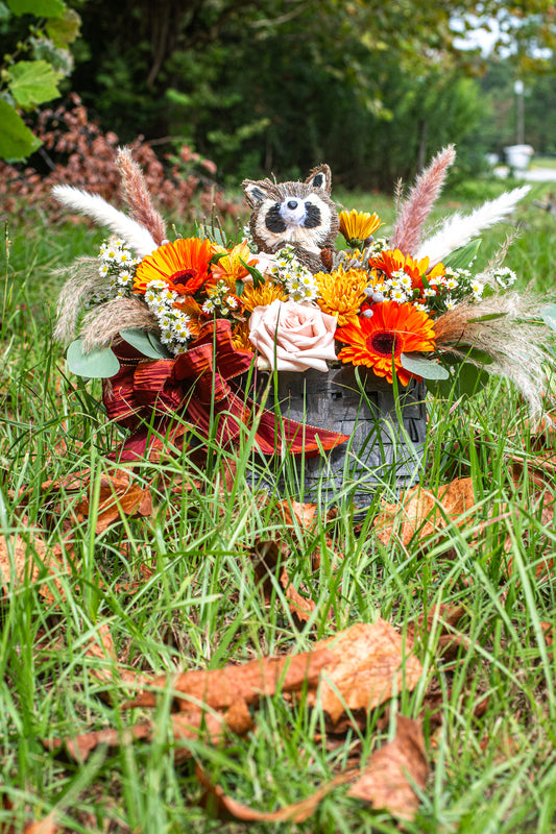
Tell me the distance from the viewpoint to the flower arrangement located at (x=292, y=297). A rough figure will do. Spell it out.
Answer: Ninety-eight centimetres.
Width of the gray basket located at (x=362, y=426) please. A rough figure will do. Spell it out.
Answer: Seventeen centimetres.
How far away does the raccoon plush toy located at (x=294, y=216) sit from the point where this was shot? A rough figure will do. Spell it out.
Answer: One hundred two centimetres.
